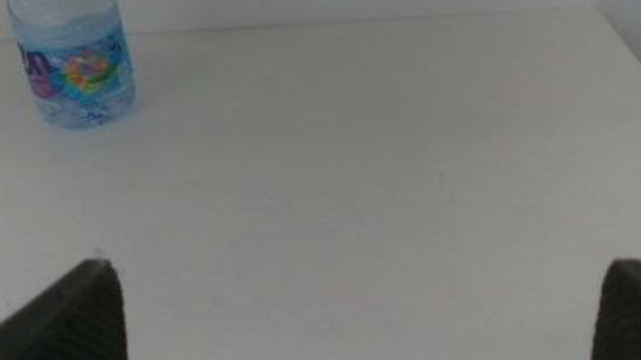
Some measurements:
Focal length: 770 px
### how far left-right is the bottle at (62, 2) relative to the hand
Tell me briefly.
16.4 cm to the left, approximately.

